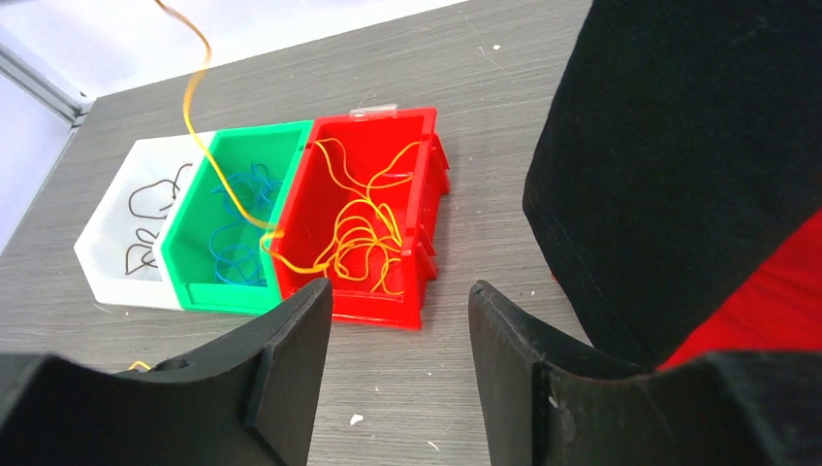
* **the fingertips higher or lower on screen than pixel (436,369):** Higher.
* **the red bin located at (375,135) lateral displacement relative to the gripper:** Left 2.4 cm.
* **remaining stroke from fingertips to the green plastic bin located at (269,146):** 26.8 cm.
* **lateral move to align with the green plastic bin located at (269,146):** Left 13.6 cm.
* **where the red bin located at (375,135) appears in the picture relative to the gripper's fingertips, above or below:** Above.
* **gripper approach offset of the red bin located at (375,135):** 24.1 cm.
